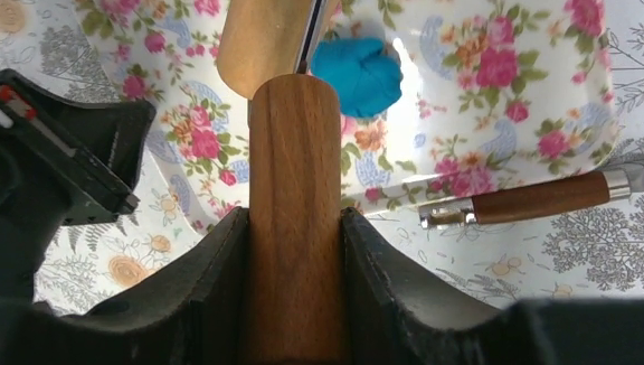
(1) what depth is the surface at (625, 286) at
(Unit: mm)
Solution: Around 348 millimetres.
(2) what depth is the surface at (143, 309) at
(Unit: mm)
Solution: Around 71 millimetres.
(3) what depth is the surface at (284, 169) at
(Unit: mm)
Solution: Around 131 millimetres.
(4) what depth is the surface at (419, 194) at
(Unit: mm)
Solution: Around 339 millimetres.
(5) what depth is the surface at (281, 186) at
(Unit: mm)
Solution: Around 129 millimetres.
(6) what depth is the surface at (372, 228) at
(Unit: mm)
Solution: Around 122 millimetres.
